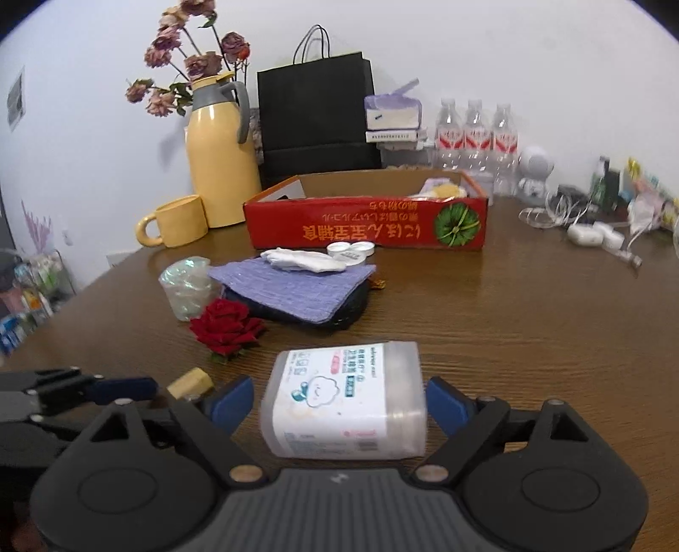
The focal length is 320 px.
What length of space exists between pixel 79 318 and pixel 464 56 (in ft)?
2.892

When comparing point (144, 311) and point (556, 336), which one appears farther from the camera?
point (144, 311)

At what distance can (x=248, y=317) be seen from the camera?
0.262 m

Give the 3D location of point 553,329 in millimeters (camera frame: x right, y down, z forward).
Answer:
(187, 21, 233)

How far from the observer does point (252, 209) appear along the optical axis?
409 millimetres

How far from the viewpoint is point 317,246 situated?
0.424 metres

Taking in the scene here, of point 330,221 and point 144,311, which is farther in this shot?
point 330,221

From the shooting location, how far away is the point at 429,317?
0.880 ft

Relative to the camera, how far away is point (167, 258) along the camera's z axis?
0.480 m

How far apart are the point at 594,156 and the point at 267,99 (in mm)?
782

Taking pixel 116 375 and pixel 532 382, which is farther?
pixel 116 375

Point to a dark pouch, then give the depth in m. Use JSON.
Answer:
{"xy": [340, 312], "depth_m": 0.264}

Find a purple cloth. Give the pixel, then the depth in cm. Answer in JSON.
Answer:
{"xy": [292, 285], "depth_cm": 27.7}

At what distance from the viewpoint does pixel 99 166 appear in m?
0.893

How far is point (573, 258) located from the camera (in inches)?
13.41

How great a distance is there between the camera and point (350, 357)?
149 millimetres

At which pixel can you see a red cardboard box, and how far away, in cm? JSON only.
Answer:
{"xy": [367, 225], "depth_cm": 39.0}

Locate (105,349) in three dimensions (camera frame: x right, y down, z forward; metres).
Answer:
(-0.257, 0.048, 0.273)

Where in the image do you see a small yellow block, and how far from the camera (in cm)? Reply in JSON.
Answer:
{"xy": [190, 381], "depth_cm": 20.5}

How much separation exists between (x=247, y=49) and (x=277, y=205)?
14.21 inches

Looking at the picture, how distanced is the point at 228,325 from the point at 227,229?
0.381m
